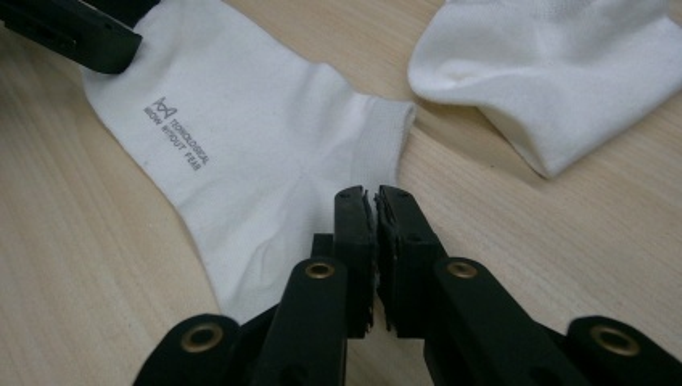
Distance of the crumpled sock at <555, 73> from the lens in centimeters?
13.1cm

Next, the distance between the surface at <375, 135> and the crumpled sock at <555, 73>. [centimeters]
7.7cm

Please tell me whether the surface at <209, 298> or the surface at <108, 113> is farther from the camera.
The surface at <108, 113>

Give me the depth of the surface at <555, 166>. [centimeters]
11.7cm

From where this photo was taken, how far away is the surface at <301, 250> in centimeters?
9.5cm

camera to the surface at <419, 222> distance pls
[centimeters]
7.8cm

How much distance lies between the surface at <301, 250> and the surface at <110, 108>, point to point in centimeters?
11.6cm

